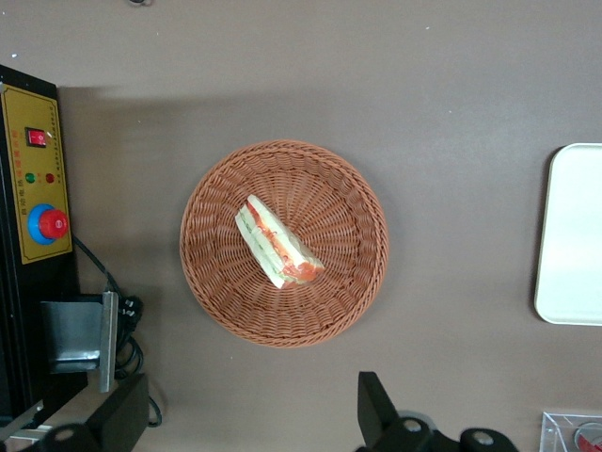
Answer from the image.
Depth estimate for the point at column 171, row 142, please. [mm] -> about 558 millimeters
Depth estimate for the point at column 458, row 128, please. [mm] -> about 527 millimeters
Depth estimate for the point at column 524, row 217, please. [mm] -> about 535 millimeters
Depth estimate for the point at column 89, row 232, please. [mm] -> about 583 millimeters
